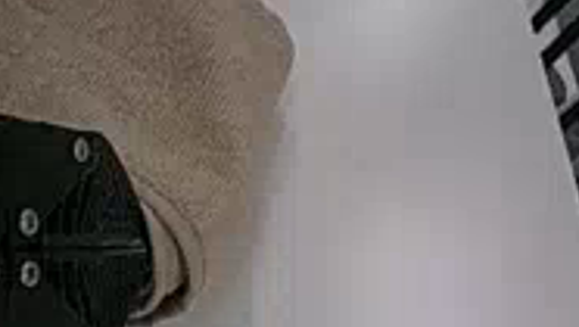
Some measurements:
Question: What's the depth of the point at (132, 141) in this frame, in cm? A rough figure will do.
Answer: 26 cm

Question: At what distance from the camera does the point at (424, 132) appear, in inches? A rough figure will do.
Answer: 16 in

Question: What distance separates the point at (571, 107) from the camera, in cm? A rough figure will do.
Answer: 192 cm

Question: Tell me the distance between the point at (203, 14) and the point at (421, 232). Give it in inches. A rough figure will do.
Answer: 6 in

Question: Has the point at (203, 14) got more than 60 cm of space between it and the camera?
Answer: No

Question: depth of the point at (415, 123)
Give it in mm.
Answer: 412 mm

